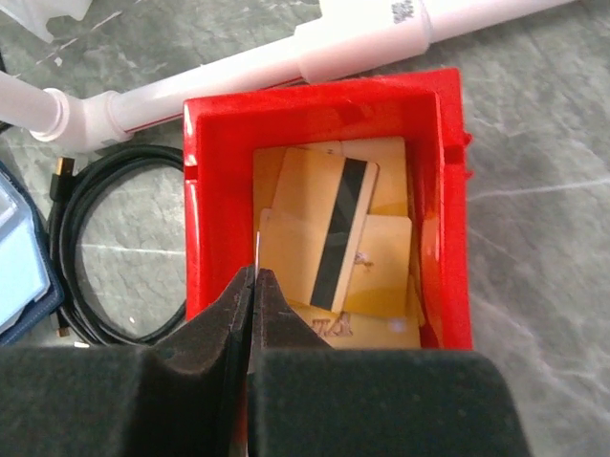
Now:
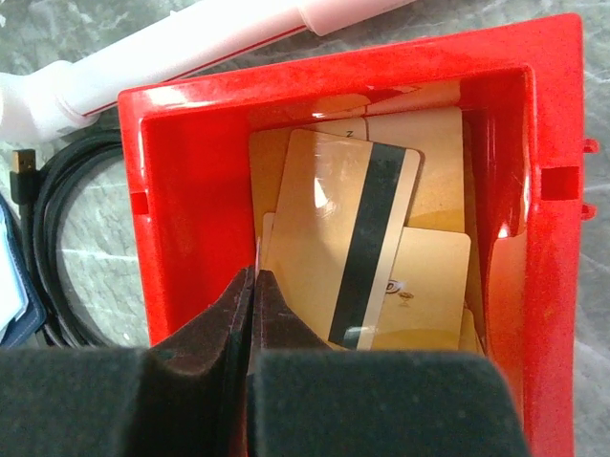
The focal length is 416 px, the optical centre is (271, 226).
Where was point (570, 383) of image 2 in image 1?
[466, 276]
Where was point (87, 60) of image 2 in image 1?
[134, 91]
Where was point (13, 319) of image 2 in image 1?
[32, 300]
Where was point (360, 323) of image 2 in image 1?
[335, 288]
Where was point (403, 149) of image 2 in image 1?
[365, 162]
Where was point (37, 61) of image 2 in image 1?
[85, 93]
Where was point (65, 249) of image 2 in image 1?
[85, 244]
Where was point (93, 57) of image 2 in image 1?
[138, 90]
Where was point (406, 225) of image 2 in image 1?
[368, 213]
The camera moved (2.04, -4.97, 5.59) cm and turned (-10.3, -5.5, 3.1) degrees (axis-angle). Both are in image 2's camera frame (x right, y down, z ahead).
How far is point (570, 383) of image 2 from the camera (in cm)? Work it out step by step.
In image 1: (466, 276)
Lens distortion: small
Corrected for the turn = (466, 276) rotated by (10.3, 5.5, -3.1) degrees = (517, 189)
Parallax in y = 189 - 383 = -194 px
Pixels from centre = 189 - 226 = -37 px
Depth = (focal length * move down - pixels from centre * move ahead) / parallax = (416 * (-4.97) - (-37) * 5.59) / (-194) = (-2067.52 - (-206.83)) / (-194) = -1860.69 / (-194) = 9.6 cm
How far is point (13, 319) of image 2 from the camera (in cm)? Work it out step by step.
In image 1: (32, 300)
Lens distortion: small
Corrected for the turn = (32, 300) rotated by (10.3, 5.5, -3.1) degrees = (88, 234)
Parallax in y = 234 - 319 = -85 px
Pixels from centre = 234 - 226 = 8 px
Depth = (focal length * move down - pixels from centre * move ahead) / parallax = (416 * (-4.97) - 8 * 5.59) / (-85) = (-2067.52 - 44.72) / (-85) = -2112.24 / (-85) = 24.8 cm
